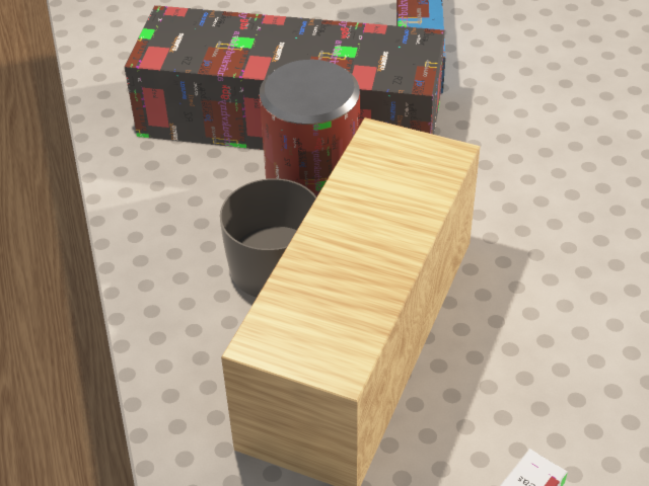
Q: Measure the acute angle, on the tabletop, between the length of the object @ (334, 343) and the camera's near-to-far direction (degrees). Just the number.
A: 24
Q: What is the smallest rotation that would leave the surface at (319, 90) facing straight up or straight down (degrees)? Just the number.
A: 0
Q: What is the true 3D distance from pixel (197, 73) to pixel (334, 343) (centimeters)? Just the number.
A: 31.7
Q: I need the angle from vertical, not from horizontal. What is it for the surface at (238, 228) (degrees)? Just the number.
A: 4
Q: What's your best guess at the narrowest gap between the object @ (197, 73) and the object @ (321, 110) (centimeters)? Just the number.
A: 0.9
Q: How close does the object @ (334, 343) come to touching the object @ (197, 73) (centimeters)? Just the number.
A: 6.2
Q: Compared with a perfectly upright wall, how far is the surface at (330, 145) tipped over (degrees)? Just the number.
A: 0
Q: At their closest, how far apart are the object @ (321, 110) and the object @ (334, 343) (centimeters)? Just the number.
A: 1.0
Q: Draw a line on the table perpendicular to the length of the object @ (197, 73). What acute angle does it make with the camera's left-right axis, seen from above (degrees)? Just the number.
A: 79
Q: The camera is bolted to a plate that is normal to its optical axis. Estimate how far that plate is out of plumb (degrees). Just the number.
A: 46
